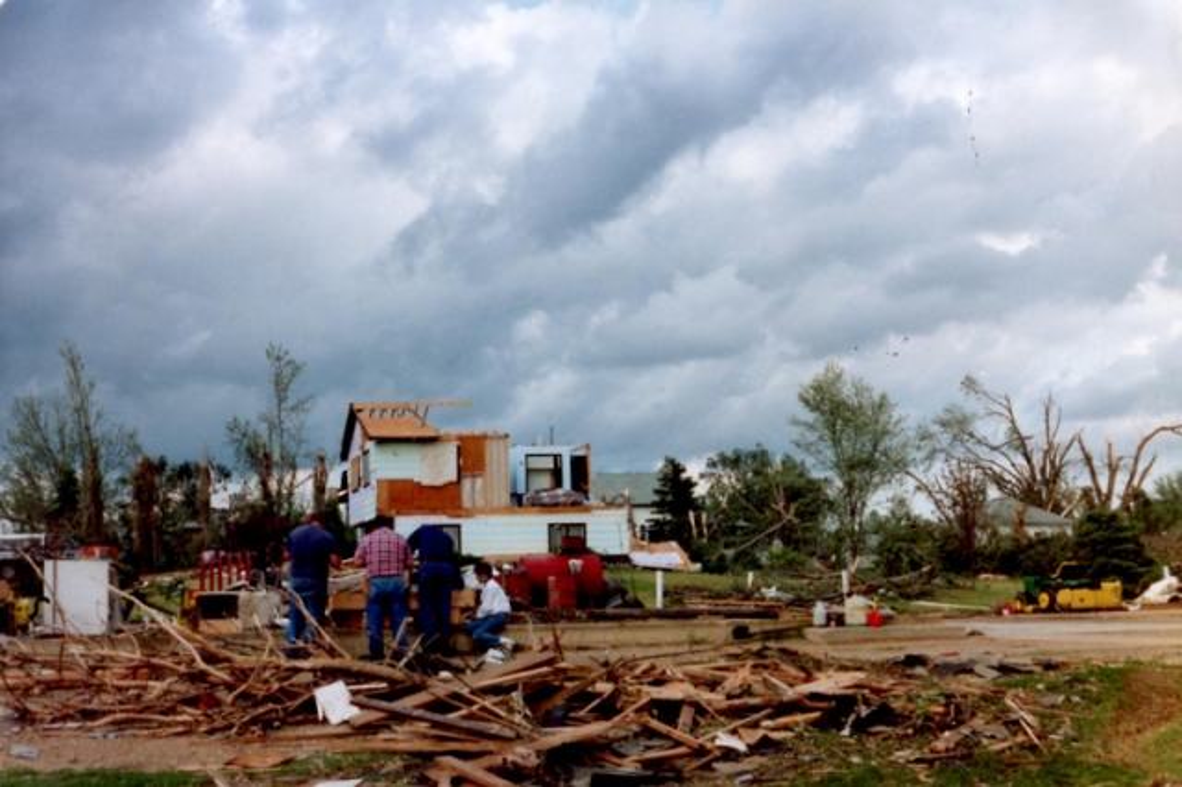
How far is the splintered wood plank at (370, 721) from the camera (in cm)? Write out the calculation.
Edges: (350, 726), (385, 713)
True span ≈ 34.4 cm
Span in the image = sqrt((385 - 350)^2 + (726 - 713)^2) = 37 px
Focal length ≈ 1240 px
Distance = focal length * true span / span in the image = 1240 * 34.4 / 37 = 1152.9 cm
